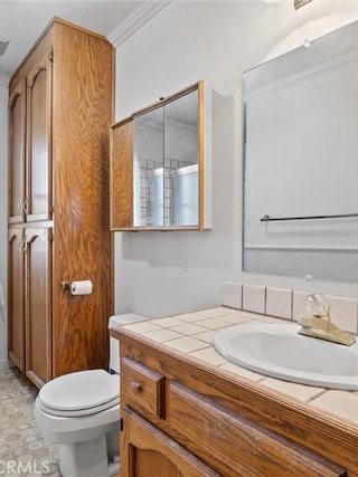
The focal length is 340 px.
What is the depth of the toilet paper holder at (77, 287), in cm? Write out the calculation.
Edge pixels: (62, 288), (93, 285)
True size: about 18.6 cm
Size in pixels = sqrt((93 - 62)^2 + (288 - 285)^2) = 31 px
Depth = focal length * true size / size in pixels = 340 * 18.6 / 31 = 204.0 cm
